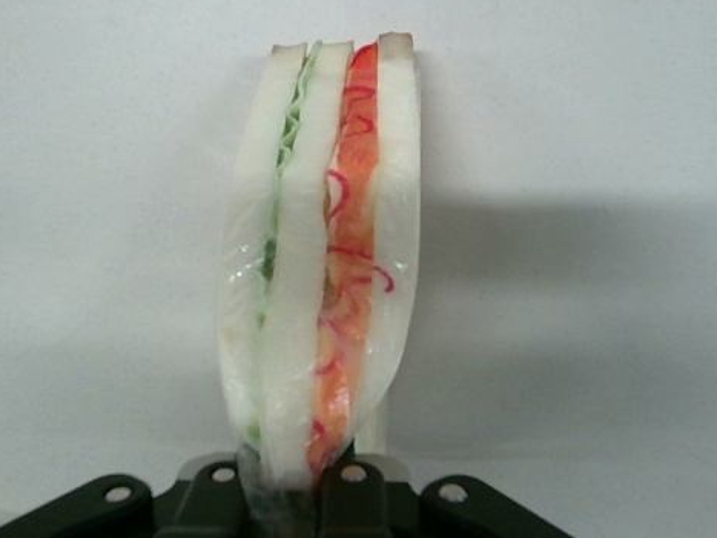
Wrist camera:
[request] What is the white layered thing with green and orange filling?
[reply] It is a sandwich wrapped in clear plastic.
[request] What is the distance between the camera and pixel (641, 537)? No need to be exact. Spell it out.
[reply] Twenty-five centimetres
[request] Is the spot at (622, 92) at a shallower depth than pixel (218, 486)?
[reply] Nope
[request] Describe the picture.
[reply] A black gripper holds a plastic-wrapped white-bread sandwich with green and orange-red fillings in front of a plain pale surface.
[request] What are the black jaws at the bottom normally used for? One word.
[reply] Gripping
